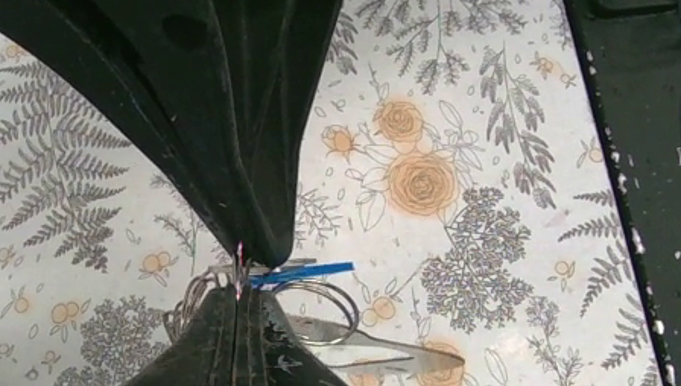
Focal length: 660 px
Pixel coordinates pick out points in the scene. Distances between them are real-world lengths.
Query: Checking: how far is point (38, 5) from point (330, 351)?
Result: ~28.7 cm
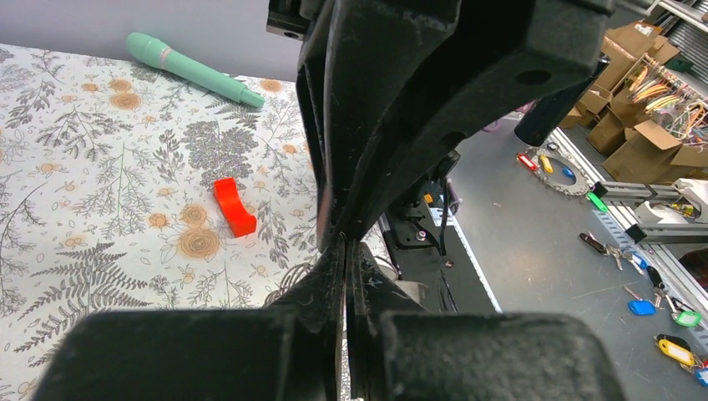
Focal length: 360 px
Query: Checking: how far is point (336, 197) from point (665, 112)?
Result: ~326.8 cm
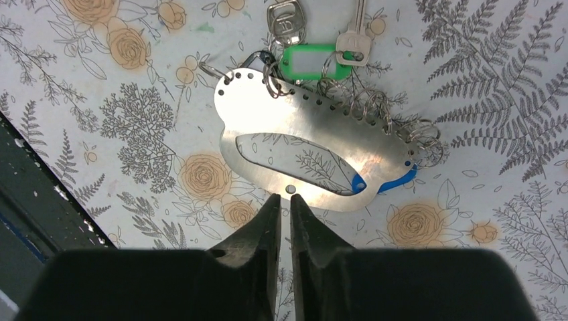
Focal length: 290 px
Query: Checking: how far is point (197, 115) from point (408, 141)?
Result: ~15.6 cm
